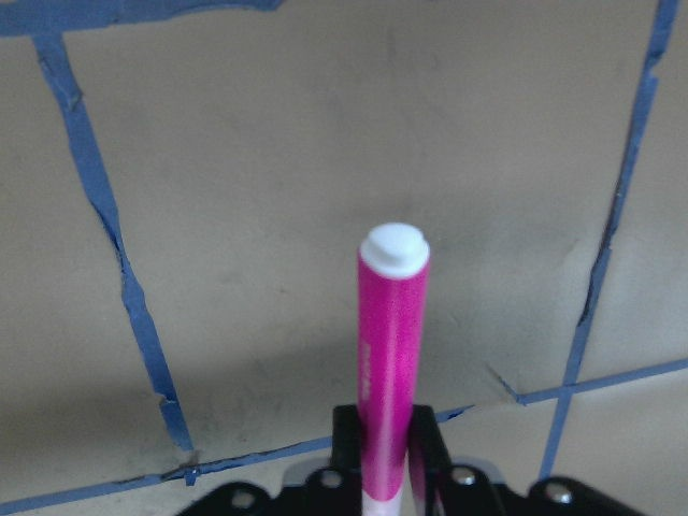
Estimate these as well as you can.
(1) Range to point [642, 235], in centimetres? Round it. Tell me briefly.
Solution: From the viewpoint of this photo, point [642, 235] is 27 cm away.
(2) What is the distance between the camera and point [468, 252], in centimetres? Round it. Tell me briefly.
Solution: The distance from the camera to point [468, 252] is 25 cm.
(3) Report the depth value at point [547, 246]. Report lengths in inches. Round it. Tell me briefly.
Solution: Seen from the camera, point [547, 246] lies at a depth of 10 in.
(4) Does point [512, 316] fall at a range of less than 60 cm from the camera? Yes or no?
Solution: Yes
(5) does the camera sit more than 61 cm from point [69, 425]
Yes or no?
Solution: No
